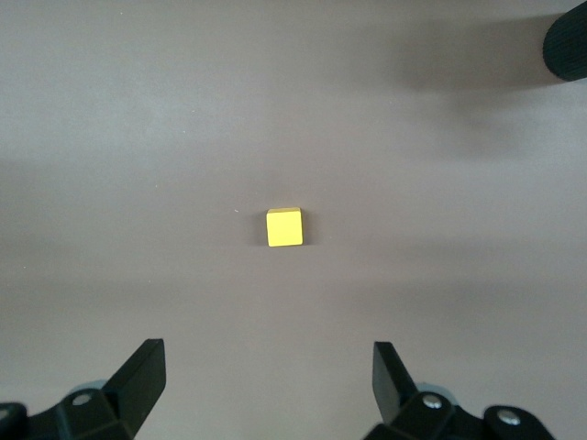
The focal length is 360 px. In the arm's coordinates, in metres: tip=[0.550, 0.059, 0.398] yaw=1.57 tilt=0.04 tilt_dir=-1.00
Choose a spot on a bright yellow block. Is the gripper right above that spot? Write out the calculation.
Bright yellow block: at (284, 220)
Going straight down, the gripper lands at: (293, 229)
Error right in the image: about -0.013 m
Error up in the image: about 0.013 m
Image right, in the arm's axes = (cos(yaw), sin(yaw)) = (cos(1.57), sin(1.57)) = (0.001, 1.000)
Image up, in the arm's axes = (-sin(yaw), cos(yaw)) = (-1.000, 0.001)
Move = error right * image right + error up * image up = -0.013 * (0.001, 1.000) + 0.013 * (-1.000, 0.001) = (-0.013, -0.013) m
Target = tip + move = (0.550, 0.059) + (-0.013, -0.013) = (0.537, 0.046) m
Length of the move = sqrt((-0.013)^2 + (-0.013)^2) = 0.018 m
Lined up (within 0.02 m)? 0.018 < 0.02, so yes
